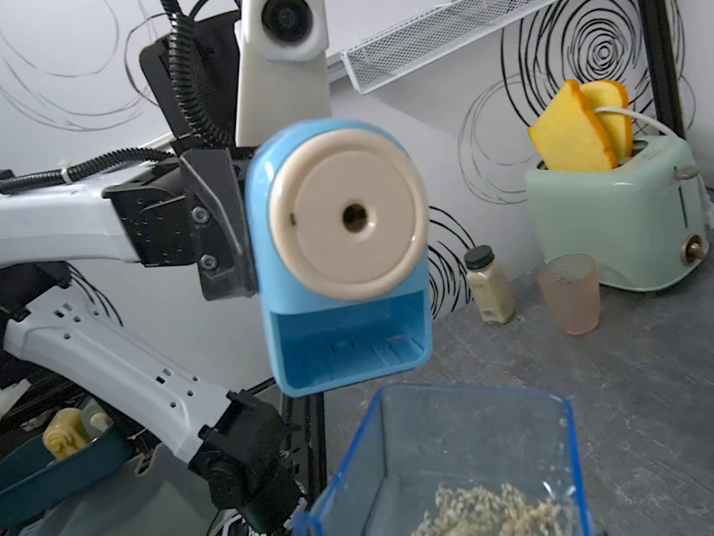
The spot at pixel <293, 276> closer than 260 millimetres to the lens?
yes
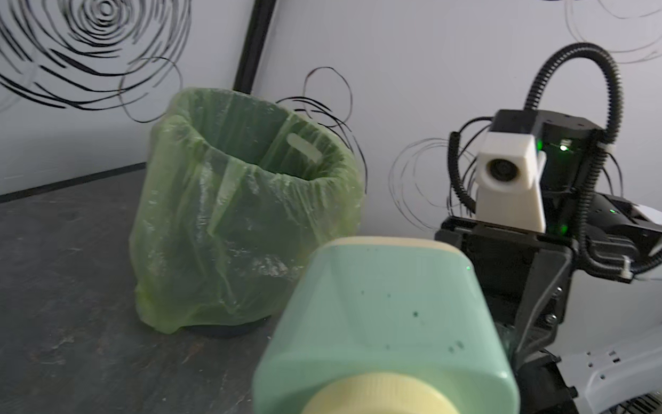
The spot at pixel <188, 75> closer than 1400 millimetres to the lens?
yes
